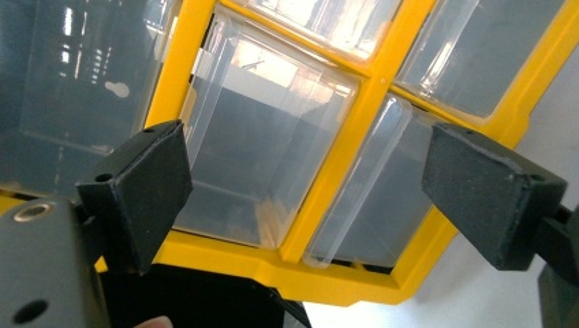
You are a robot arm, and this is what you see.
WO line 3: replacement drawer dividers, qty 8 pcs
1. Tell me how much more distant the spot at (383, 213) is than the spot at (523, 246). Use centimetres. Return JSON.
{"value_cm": 12.3}
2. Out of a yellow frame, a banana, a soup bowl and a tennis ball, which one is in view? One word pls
frame
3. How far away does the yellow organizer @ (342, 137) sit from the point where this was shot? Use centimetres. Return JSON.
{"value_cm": 16.2}
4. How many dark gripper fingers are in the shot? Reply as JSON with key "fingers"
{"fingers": 2}
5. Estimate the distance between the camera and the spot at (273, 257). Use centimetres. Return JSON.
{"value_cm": 18.1}
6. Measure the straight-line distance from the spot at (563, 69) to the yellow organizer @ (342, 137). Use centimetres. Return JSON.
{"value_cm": 15.0}
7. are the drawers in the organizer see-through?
Yes, they're clear plastic.
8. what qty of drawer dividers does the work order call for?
The work order calls for 8 pcs.
